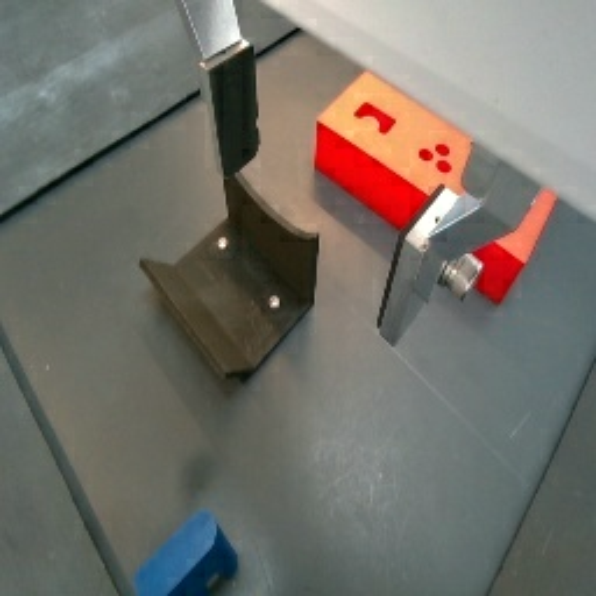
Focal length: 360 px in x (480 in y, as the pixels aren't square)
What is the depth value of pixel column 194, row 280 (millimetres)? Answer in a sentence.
The distance from the camera to pixel column 194, row 280 is 350 mm.
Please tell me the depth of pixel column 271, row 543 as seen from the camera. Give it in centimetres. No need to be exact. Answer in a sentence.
The camera sees pixel column 271, row 543 at a depth of 26 cm.
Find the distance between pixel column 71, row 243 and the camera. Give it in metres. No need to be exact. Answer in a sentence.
From the lens, pixel column 71, row 243 is about 0.38 m away.
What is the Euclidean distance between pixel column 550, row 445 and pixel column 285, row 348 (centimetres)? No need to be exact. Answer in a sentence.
The 3D distance between pixel column 550, row 445 and pixel column 285, row 348 comes to 23 cm.
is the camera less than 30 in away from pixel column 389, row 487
yes
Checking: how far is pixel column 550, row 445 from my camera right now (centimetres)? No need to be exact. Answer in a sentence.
From the lens, pixel column 550, row 445 is about 29 cm away.
